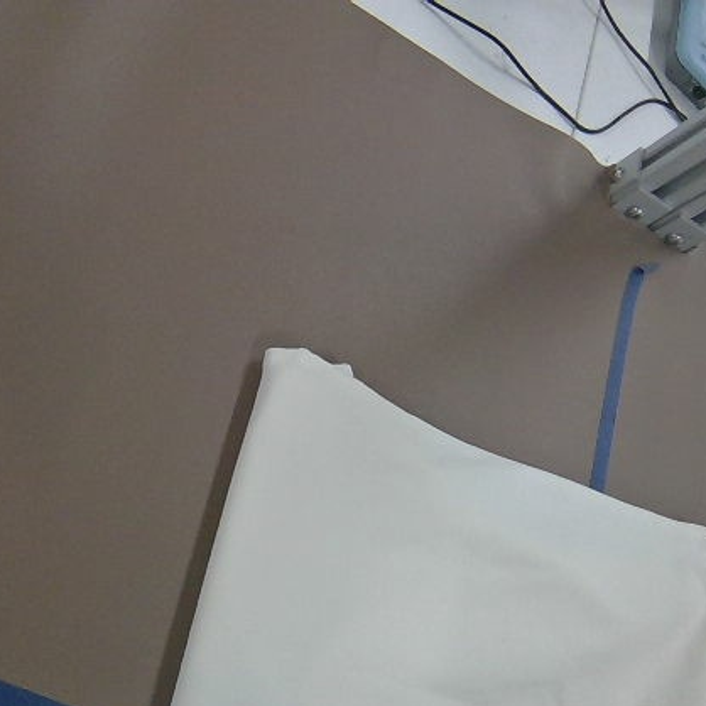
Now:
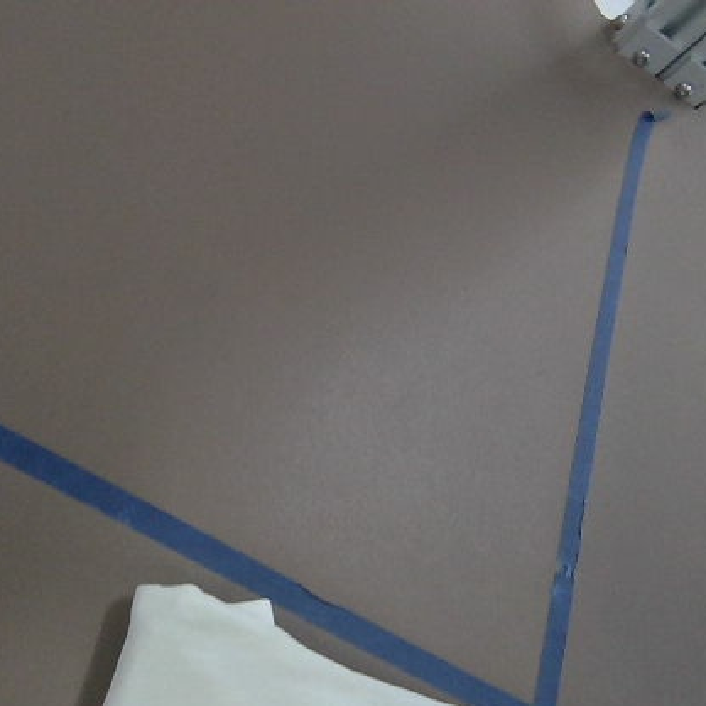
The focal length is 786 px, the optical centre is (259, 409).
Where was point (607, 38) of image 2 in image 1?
[602, 190]
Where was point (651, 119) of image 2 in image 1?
[641, 272]
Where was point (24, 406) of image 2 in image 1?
[105, 700]
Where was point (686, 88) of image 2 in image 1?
[676, 238]
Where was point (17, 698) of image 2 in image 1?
out of view
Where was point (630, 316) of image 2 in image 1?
[620, 491]
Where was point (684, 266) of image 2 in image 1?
[670, 426]
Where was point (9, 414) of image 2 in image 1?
out of view
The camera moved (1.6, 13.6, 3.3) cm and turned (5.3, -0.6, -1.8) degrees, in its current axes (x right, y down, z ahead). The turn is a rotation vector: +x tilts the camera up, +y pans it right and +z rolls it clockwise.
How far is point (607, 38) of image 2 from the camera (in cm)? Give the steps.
In image 1: (602, 190)
Lens distortion: small
Corrected for the turn = (602, 190) rotated by (-5.3, 0.6, 1.8) degrees = (610, 276)
Disparity in y = 276 - 38 = 238 px
Pixels from centre = 276 - 409 = -133 px
Depth = (focal length × move down - pixels from centre × move ahead) / disparity = (786 × 13.6 - (-133) × 3.3) / 238 = (10689.6 - (-438.9)) / 238 = 11128.5 / 238 = 46.8 cm
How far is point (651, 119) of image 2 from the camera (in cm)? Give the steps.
In image 1: (641, 272)
Lens distortion: small
Corrected for the turn = (641, 272) rotated by (-5.3, 0.6, 1.8) degrees = (650, 357)
Disparity in y = 357 - 119 = 238 px
Pixels from centre = 357 - 409 = -52 px
Depth = (focal length × move down - pixels from centre × move ahead) / disparity = (786 × 13.6 - (-52) × 3.3) / 238 = (10689.6 - (-171.6)) / 238 = 10861.2 / 238 = 45.6 cm
